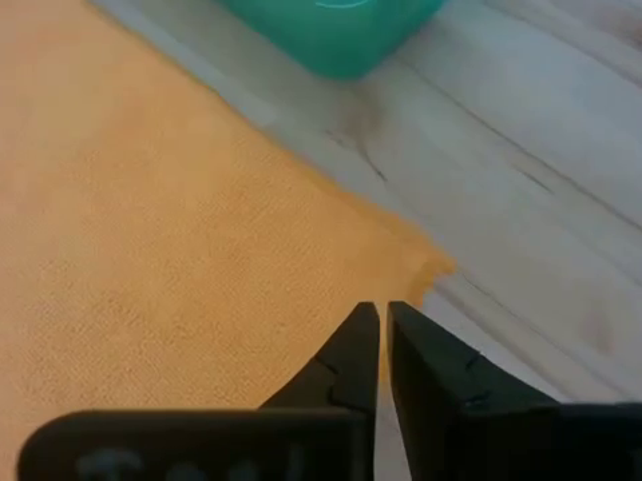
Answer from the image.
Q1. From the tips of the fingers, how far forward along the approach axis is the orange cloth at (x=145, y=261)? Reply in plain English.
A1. The gripper's remaining advance to be level with the orange cloth at (x=145, y=261) is 54 millimetres.

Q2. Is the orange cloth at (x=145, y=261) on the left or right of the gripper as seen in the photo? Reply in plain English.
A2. With the gripper as reference, the orange cloth at (x=145, y=261) sits to the left.

